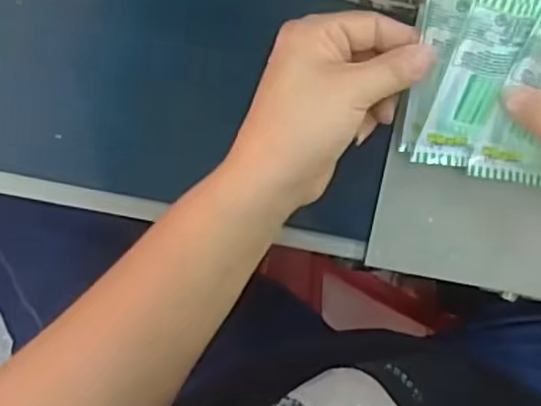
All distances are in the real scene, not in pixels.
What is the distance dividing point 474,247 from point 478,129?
8.3cm

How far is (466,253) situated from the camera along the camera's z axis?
0.395m

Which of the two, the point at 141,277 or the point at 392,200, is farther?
the point at 392,200

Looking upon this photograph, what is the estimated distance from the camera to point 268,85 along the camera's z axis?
32.8 centimetres

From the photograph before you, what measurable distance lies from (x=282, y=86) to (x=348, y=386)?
14.5 cm

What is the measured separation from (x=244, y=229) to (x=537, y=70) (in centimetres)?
16.3

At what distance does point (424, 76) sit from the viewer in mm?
344

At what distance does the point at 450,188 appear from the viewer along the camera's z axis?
389 mm

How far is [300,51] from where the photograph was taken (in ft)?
1.045

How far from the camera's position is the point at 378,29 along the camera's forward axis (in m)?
0.336

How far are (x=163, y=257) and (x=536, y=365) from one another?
34.5cm

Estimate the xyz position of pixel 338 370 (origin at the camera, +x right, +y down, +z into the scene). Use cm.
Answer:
(3.4, 8.0, 33.6)

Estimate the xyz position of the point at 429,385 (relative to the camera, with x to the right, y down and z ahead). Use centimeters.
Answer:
(8.4, 9.6, 35.7)

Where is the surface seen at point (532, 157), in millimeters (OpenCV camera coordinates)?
(142, -24, 350)

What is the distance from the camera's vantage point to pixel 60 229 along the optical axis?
55.2 cm

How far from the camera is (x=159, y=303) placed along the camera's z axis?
31.9cm

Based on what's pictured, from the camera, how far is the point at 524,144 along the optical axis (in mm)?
348

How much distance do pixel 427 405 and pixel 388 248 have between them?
0.091 metres

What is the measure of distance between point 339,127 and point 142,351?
0.131 m
